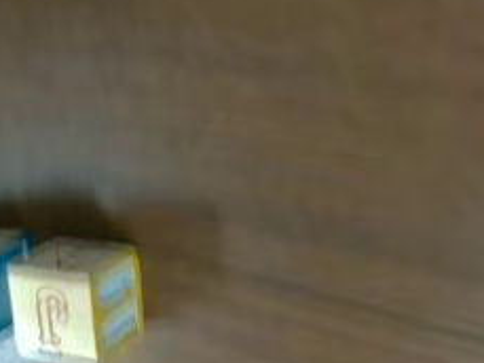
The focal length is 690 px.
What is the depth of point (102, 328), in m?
0.214
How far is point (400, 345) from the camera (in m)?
0.206
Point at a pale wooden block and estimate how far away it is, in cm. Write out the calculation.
Position in the image: (77, 277)
Edges: (13, 303), (142, 303)
Size in pixels = 142 - 13 = 129 px
Actual size ≈ 4.2 cm
Depth = focal length * actual size / size in pixels = 690 * 4.2 / 129 = 22.5 cm
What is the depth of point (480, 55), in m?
0.174
